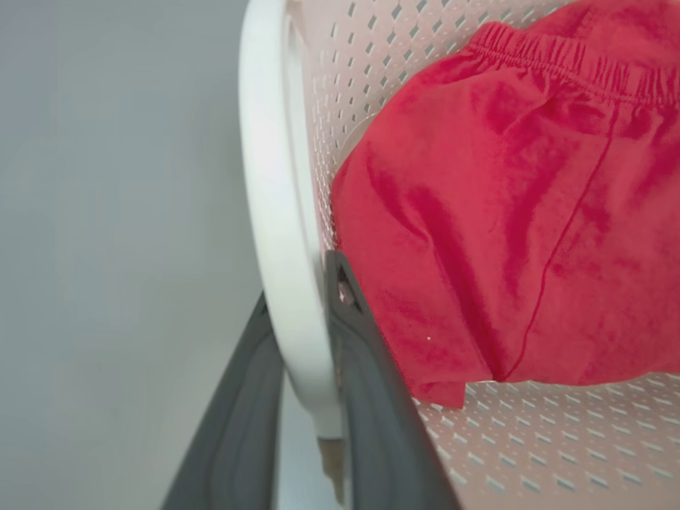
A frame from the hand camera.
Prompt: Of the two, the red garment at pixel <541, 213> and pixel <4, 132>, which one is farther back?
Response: Pixel <4, 132>, by depth.

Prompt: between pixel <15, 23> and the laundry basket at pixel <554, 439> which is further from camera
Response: The more distant is pixel <15, 23>.

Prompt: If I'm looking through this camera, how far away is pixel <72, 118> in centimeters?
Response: 21.3 cm.

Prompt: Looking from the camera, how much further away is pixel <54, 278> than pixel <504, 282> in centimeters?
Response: by 3.7 cm

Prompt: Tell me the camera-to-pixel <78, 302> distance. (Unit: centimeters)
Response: Roughly 20.7 cm from the viewpoint.

